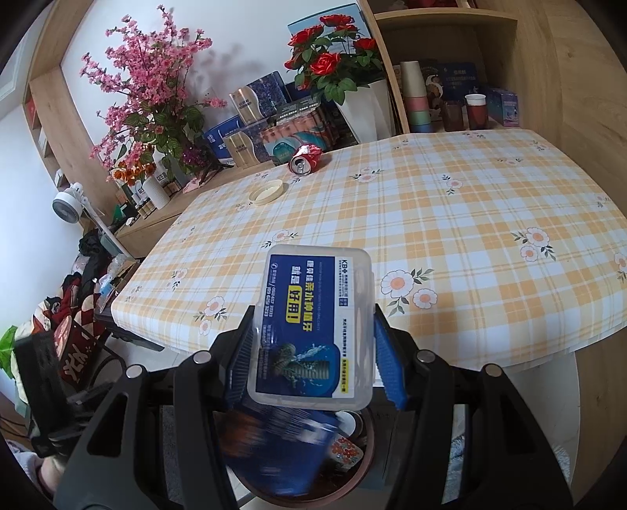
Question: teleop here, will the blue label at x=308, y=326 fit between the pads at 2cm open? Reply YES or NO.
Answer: NO.

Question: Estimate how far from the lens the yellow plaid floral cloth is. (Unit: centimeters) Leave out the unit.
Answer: 23.6

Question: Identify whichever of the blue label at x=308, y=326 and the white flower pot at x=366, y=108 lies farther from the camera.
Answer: white flower pot

